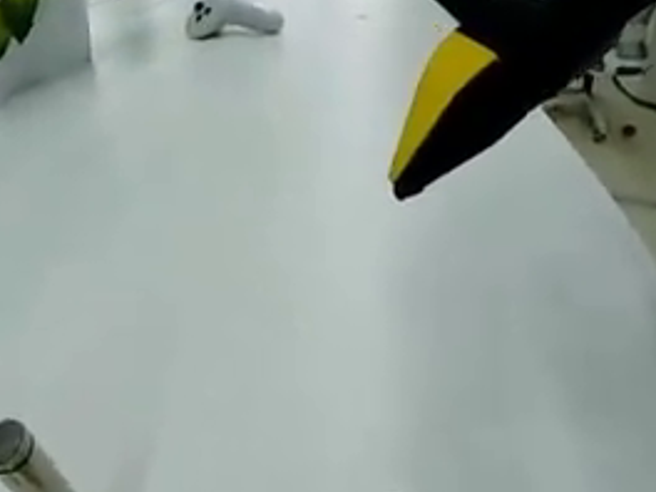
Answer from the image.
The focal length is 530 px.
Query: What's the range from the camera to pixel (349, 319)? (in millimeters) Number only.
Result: 195
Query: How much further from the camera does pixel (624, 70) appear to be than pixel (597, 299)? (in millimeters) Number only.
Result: 2140
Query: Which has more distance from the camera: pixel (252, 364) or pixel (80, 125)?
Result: pixel (80, 125)
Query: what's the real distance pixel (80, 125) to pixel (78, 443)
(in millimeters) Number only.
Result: 328
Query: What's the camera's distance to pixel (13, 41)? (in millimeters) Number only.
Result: 512
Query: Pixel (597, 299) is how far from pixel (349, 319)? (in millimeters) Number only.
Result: 108
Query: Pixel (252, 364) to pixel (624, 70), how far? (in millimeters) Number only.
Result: 2850
